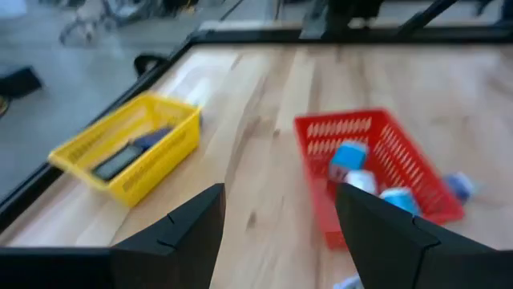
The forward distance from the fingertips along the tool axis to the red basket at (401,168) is 0.140 m.
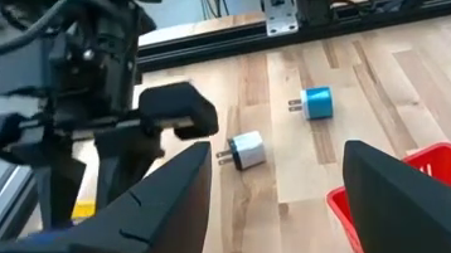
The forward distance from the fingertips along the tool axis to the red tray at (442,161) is 0.183 m.
